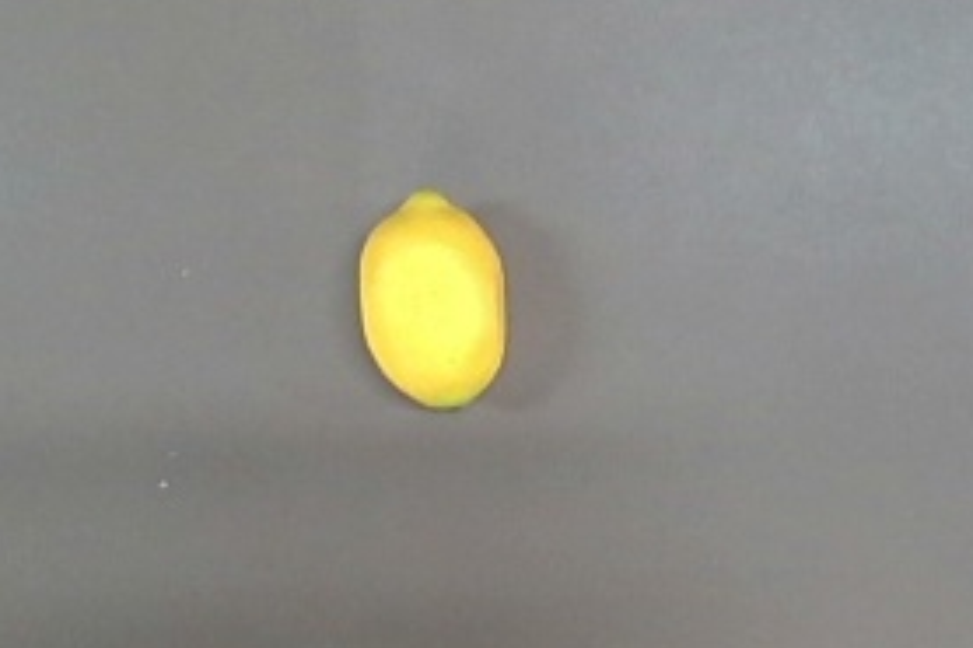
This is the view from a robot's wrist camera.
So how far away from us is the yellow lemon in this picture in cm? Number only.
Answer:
55
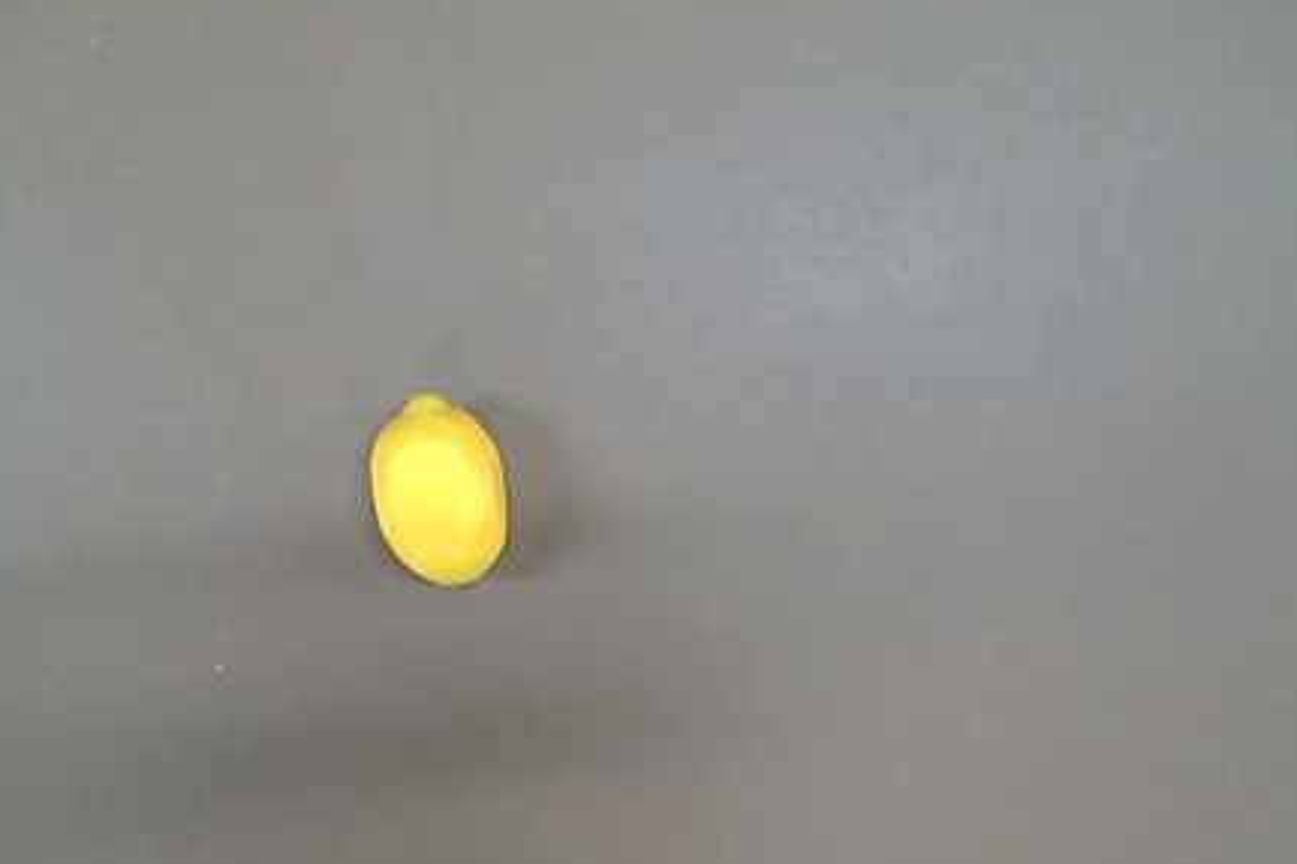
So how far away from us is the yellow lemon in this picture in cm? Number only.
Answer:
53
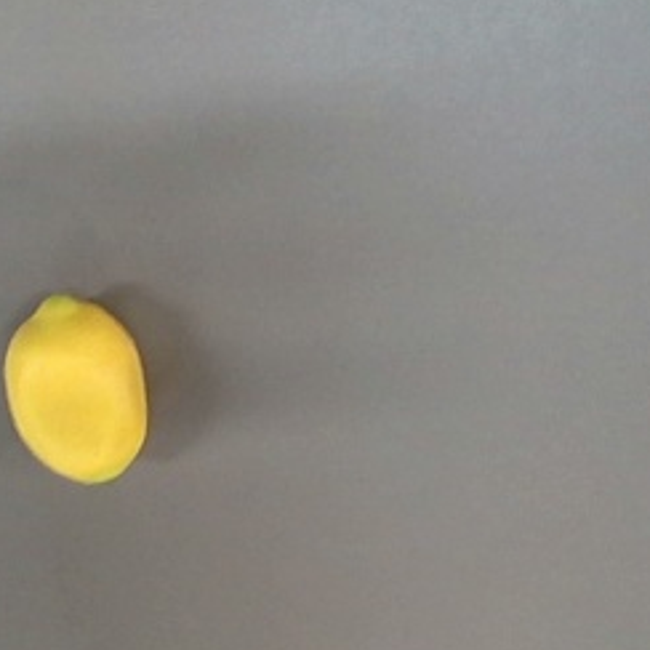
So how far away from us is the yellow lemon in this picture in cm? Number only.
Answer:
46
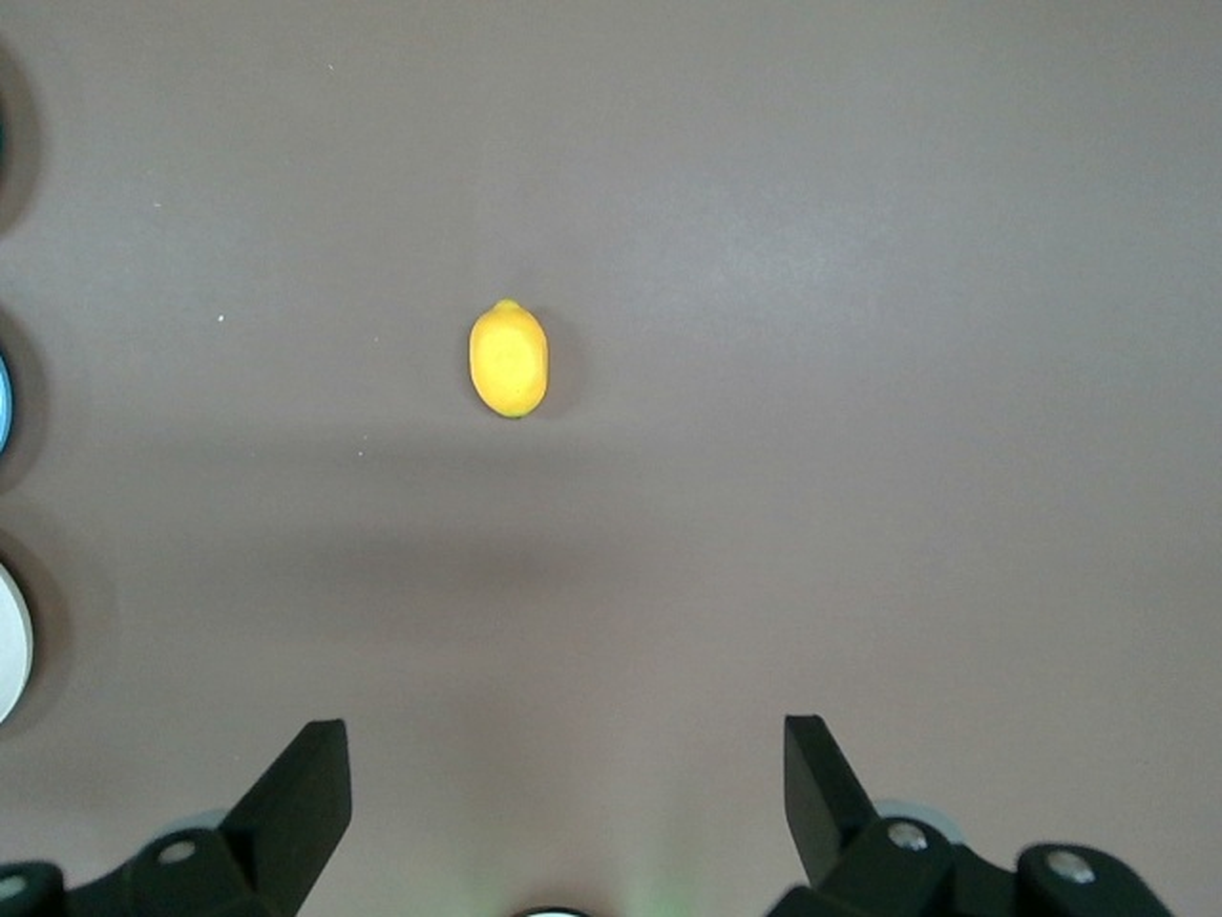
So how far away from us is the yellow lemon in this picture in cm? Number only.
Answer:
56
